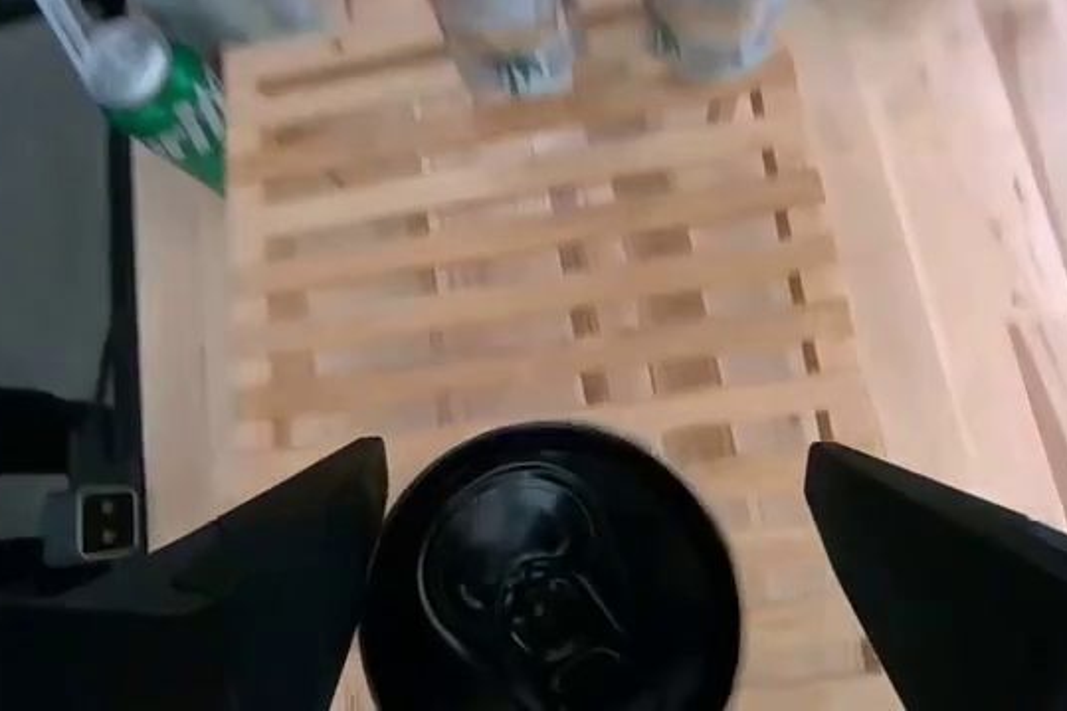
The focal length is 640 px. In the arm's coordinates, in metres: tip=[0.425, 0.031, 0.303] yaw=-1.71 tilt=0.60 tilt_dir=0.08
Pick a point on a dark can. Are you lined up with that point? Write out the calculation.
Dark can: pixel (551, 571)
Spot straight below the gripper: (614, 463)
Offset right in the picture ≈ -0.009 m
Offset up in the picture ≈ -0.016 m
Picture right, in the arm's axes = (cos(yaw), sin(yaw)) = (cos(-1.71), sin(-1.71)) = (-0.139, -0.990)
Picture up, in the arm's axes = (-sin(yaw), cos(yaw)) = (0.990, -0.139)
Move = offset right × picture right + offset up × picture up = -0.009 × (-0.139, -0.990) + (-0.016) × (0.990, -0.139) = (-0.015, 0.011) m
Target = tip + move = (0.425, 0.031) + (-0.015, 0.011) = (0.410, 0.042) m
Length of the move = √((-0.015)² + 0.011²) = 0.019 m
Lined up (within 0.02 m)? 0.019 < 0.02, so yes
